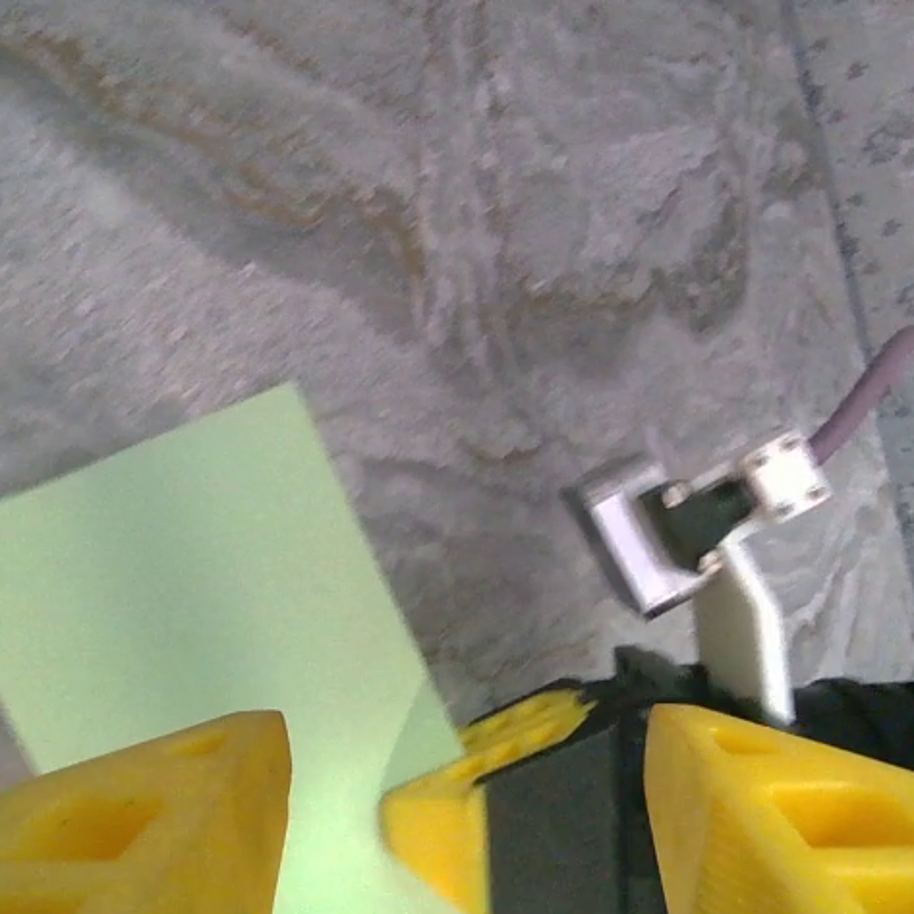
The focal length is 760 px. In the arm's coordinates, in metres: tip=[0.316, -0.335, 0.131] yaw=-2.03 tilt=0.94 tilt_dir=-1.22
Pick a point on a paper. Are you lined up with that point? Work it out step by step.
Paper: pixel (188, 580)
Where the gripper would land if lowered vertically: (127, 680)
Gap right in the picture ≈ 0.013 m
Gap up in the picture ≈ 0.024 m
Picture right, in the arm's axes = (cos(yaw), sin(yaw)) = (cos(-2.03), sin(-2.03)) = (-0.443, -0.896)
Picture up, in the arm's axes = (-sin(yaw), cos(yaw)) = (0.896, -0.443)
Move = gap right * picture right + gap up * picture up = 0.013 * (-0.443, -0.896) + 0.024 * (0.896, -0.443) = (0.016, -0.022) m
Target = tip + move = (0.316, -0.335) + (0.016, -0.022) = (0.332, -0.357) m
Distance to move = sqrt(0.016^2 + (-0.022)^2) = 0.027 m
Lined up (within 0.02 m)? 0.027 >= 0.02, so no
